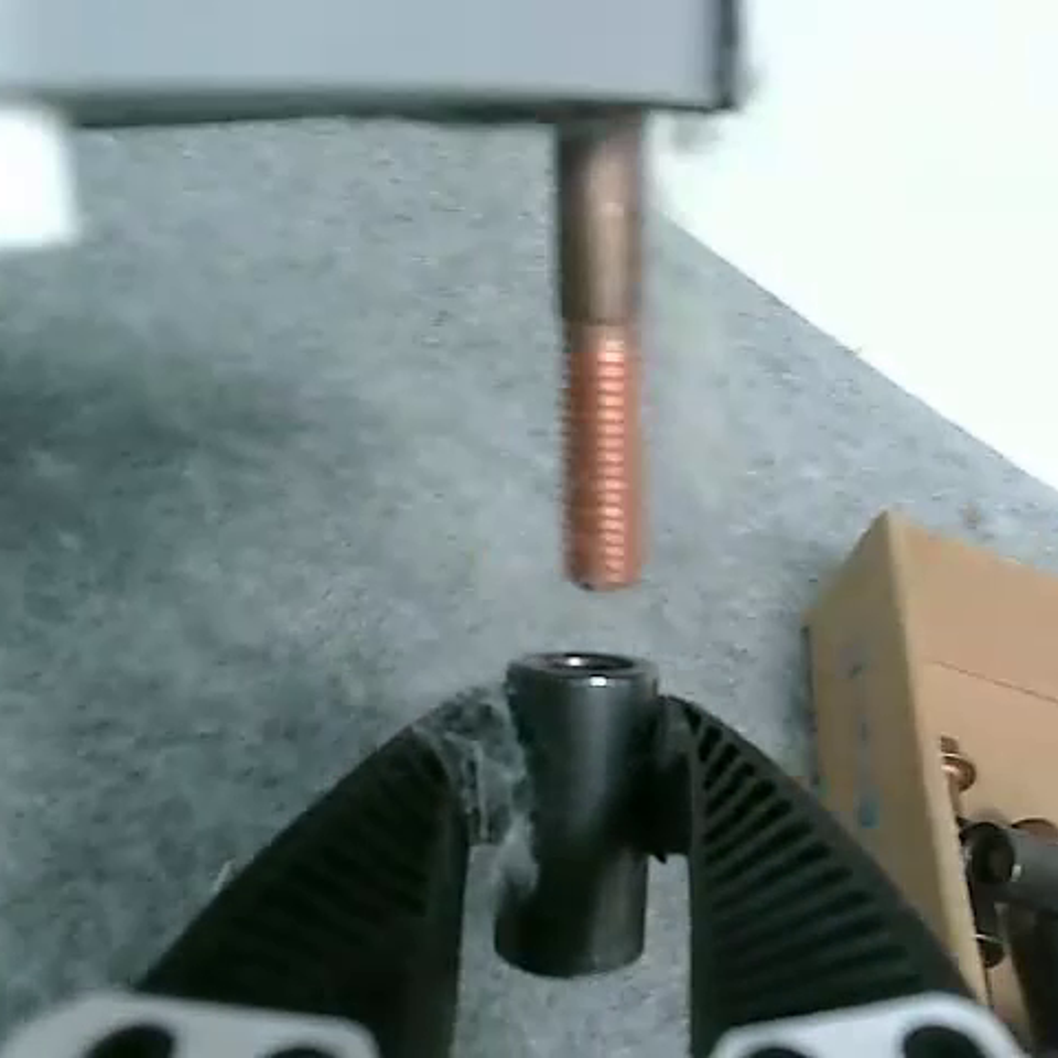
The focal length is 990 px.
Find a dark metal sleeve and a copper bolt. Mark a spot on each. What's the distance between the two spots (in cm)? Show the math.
Dark metal sleeve: at (585, 710), depth ≈ 11.4 cm
Copper bolt: at (598, 148), depth ≈ 9.7 cm
Offset across the image ≈ 5.8 cm
Depth offset = 11.4 - 9.7 = 1.7 cm
Distance = √(offset across the image² + depth offset²) = √(5.8² + 1.7²) = 6.0 cm
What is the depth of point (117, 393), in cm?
28.5
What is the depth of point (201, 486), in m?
0.27
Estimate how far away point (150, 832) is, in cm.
20.2
